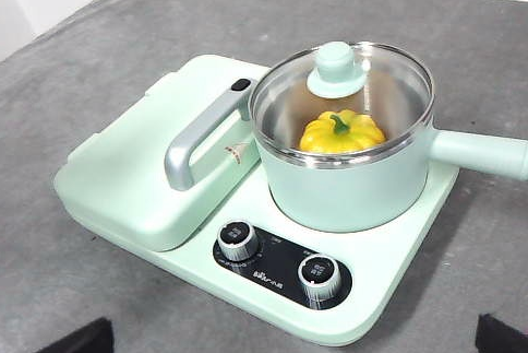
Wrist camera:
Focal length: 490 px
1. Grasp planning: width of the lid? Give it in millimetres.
104 millimeters
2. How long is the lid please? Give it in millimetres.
153 millimeters
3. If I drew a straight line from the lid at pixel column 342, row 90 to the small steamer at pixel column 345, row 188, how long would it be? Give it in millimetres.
80 millimeters
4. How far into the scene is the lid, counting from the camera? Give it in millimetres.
400 millimeters
